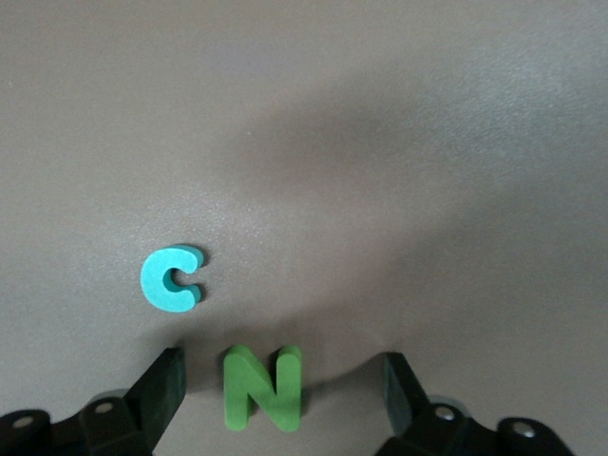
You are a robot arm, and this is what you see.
**Question:** For the log: distance between the surface at (342, 368) and the surface at (152, 243)? [millimetres] Number only.
**Answer:** 89

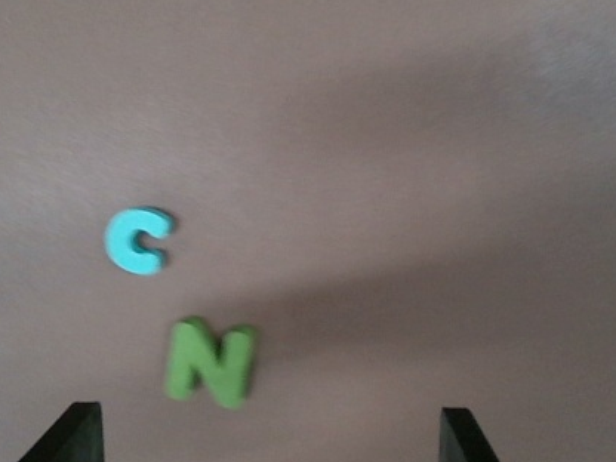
**Question:** For the log: distance between the surface at (134, 99) and the surface at (249, 296)? [millimetres] Number only.
**Answer:** 88

